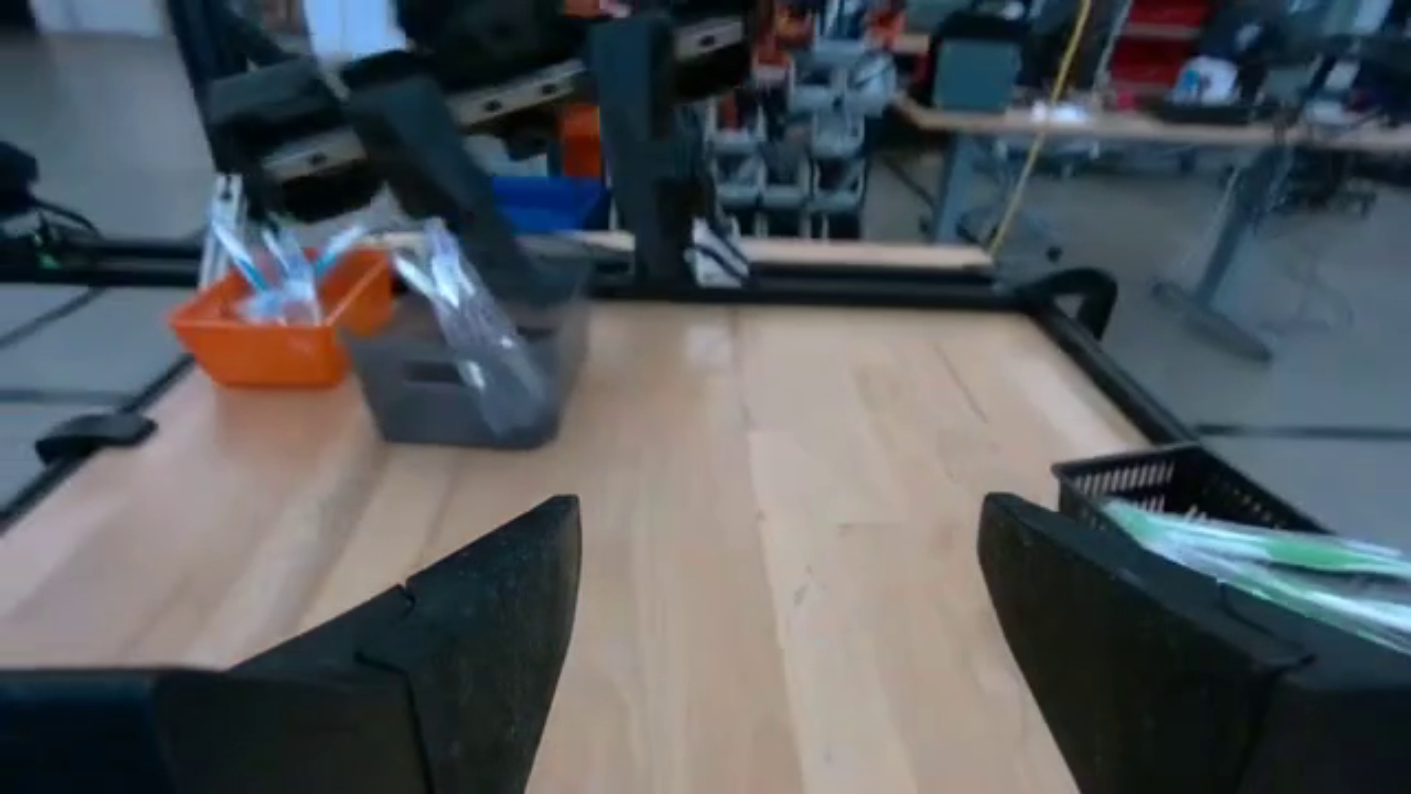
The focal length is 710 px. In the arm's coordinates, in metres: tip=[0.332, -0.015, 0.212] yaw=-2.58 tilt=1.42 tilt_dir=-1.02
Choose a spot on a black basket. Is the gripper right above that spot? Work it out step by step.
Black basket: at (1147, 477)
Going straight down, the gripper lands: below the picture
Error right in the picture ~ 0.256 m
Error up in the picture ~ 0.259 m
Picture right, in the arm's axes = (cos(yaw), sin(yaw)) = (cos(-2.58), sin(-2.58)) = (-0.846, -0.533)
Picture up, in the arm's axes = (-sin(yaw), cos(yaw)) = (0.533, -0.846)
Move = error right * picture right + error up * picture up = 0.256 * (-0.846, -0.533) + 0.259 * (0.533, -0.846) = (-0.079, -0.356) m
Goal = tip + move = (0.332, -0.015) + (-0.079, -0.356) = (0.253, -0.371) m
Length of the move = sqrt((-0.079)**2 + (-0.356)**2) = 0.365 m
Lined up (within 0.02 m)? 0.365 >= 0.02, so no
